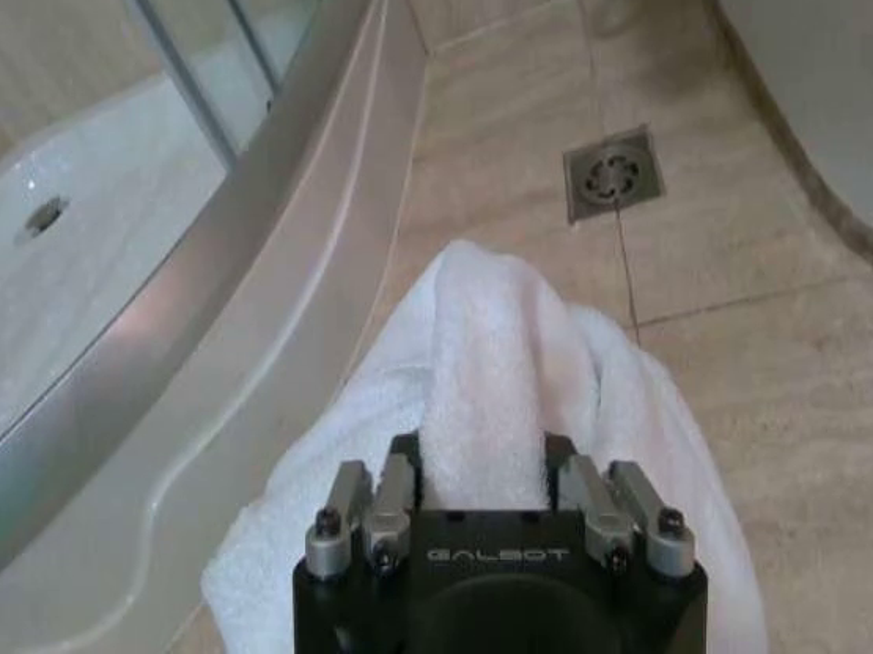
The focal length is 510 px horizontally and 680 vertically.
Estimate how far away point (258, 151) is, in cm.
49.2
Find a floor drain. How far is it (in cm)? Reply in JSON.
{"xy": [612, 173], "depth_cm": 56.3}
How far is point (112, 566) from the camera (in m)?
0.399
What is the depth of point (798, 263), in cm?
41.7
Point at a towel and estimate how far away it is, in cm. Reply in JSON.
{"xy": [483, 363], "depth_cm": 20.4}
